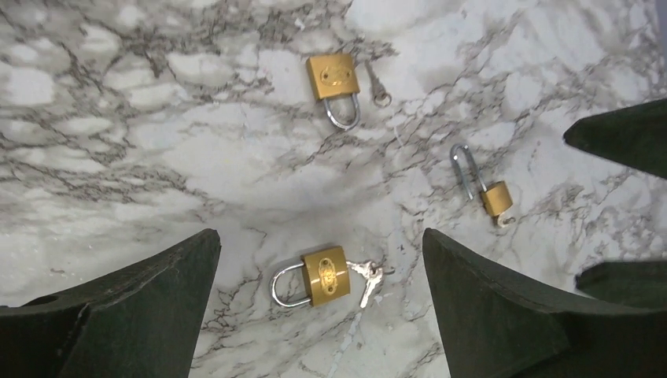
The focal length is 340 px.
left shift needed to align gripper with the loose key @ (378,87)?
Nope
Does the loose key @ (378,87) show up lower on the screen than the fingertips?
Nope
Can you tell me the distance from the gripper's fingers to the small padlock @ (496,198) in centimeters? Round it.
25
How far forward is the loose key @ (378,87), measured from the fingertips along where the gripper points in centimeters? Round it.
17
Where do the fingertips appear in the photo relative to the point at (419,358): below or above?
Above
